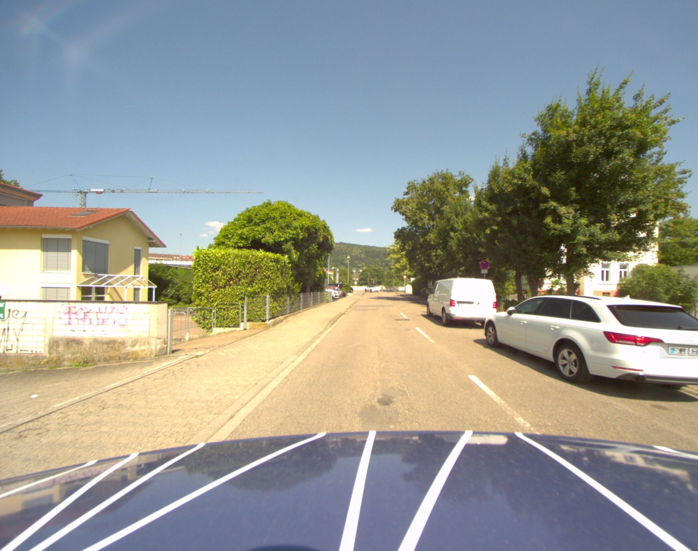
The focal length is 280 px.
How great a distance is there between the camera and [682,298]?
24.5 meters

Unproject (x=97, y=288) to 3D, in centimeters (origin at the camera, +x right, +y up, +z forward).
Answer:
(-1631, -93, 2009)

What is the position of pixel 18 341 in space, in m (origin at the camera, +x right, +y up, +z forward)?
(-6.88, -1.40, 6.55)

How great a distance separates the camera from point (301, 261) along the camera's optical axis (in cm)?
1437

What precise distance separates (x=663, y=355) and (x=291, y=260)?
11.3m

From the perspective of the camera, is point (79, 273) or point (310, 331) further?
point (79, 273)

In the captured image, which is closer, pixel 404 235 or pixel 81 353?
pixel 81 353

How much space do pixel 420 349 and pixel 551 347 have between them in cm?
403

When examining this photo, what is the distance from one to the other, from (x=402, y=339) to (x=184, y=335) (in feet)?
25.4

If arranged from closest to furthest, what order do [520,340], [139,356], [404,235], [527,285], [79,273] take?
[520,340], [139,356], [527,285], [79,273], [404,235]

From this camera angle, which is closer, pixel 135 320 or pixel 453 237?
pixel 135 320

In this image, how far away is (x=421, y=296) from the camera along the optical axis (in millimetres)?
38636

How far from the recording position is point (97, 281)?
70.7ft

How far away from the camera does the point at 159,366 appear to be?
616 cm

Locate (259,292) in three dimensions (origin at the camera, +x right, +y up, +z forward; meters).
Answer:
(-3.15, -0.62, 10.53)

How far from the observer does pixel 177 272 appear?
99.2 feet

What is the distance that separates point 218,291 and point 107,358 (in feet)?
15.2

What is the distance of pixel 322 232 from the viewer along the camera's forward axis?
60.8 feet

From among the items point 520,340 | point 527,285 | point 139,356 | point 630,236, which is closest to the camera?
point 520,340

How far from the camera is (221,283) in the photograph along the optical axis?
1049 cm

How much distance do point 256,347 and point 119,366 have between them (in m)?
2.79

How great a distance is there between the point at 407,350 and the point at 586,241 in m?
7.32

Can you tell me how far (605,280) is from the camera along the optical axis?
2919 cm
